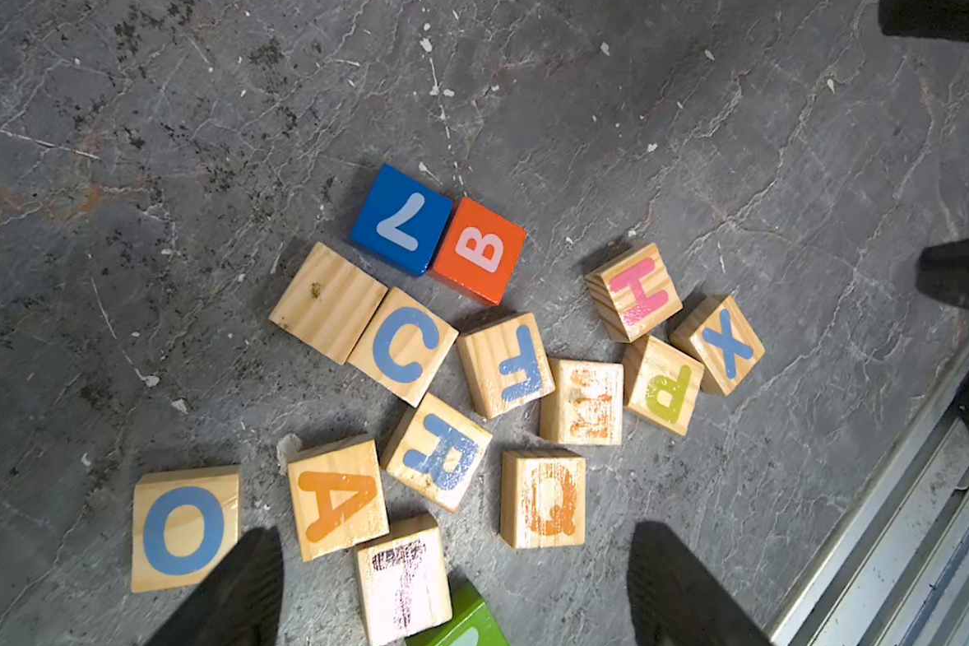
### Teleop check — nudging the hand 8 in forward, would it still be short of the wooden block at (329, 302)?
No.

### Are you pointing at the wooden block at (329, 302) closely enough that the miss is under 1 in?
No.

